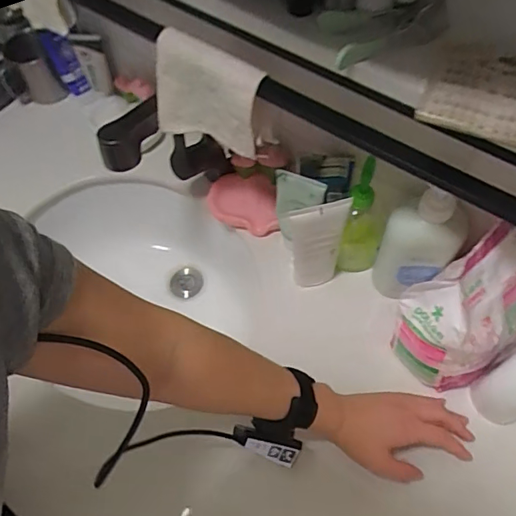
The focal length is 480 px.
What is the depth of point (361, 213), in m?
0.596
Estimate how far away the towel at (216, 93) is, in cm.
52.1
